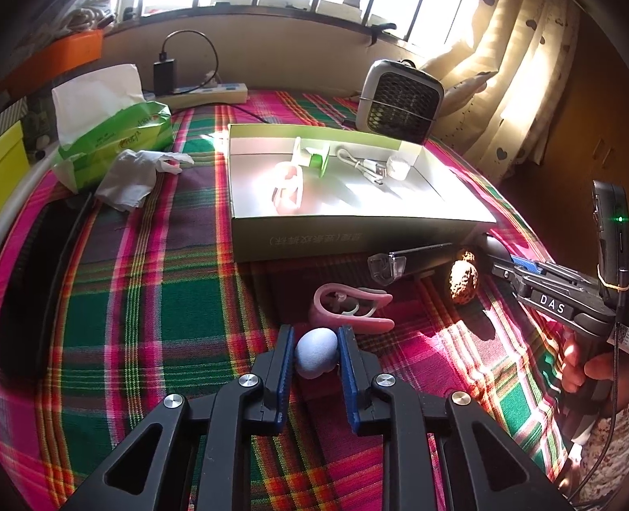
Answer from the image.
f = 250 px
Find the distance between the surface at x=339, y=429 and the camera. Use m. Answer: 0.099 meters
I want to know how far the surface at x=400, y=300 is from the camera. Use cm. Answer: 15.9 centimeters
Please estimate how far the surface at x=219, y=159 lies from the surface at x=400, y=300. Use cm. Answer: 21.1 centimeters
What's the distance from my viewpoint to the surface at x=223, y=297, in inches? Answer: 5.3 inches
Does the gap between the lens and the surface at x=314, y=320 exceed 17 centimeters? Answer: No
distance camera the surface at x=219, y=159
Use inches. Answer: 8.9 inches
